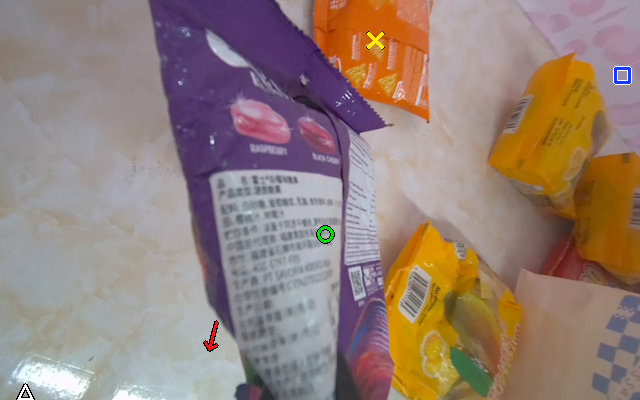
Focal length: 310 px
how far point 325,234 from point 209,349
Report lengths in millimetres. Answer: It's about 207 mm.
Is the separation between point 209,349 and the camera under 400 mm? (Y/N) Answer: Y
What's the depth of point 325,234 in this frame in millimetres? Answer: The camera is 84 mm from point 325,234.
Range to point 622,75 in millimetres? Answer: It's about 505 mm away.
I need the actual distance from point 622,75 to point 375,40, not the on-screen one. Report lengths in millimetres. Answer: About 475 mm.
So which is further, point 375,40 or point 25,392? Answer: Probably point 375,40.
